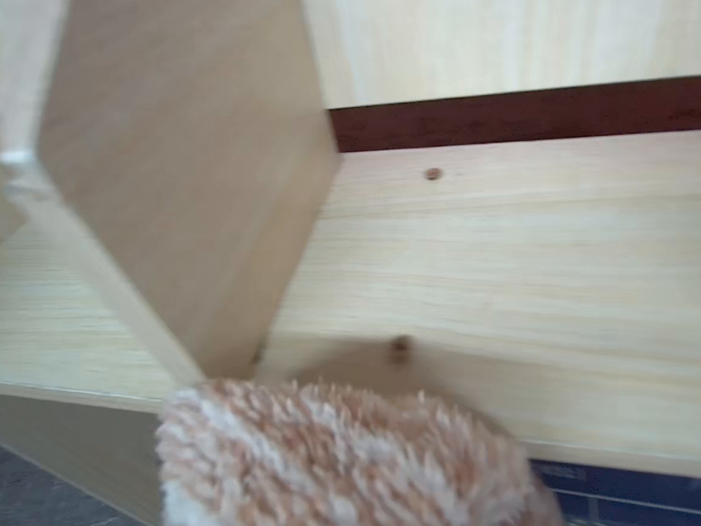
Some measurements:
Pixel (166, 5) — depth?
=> Approximately 11.0 centimetres
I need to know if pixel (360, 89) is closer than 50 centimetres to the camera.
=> Yes
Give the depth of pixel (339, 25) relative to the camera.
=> Approximately 18.4 centimetres
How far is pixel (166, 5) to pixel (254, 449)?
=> Approximately 10.2 centimetres
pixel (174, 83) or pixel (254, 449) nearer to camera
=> Pixel (254, 449)
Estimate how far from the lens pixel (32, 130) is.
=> Approximately 8.1 centimetres
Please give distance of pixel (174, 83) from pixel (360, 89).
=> Approximately 10.6 centimetres
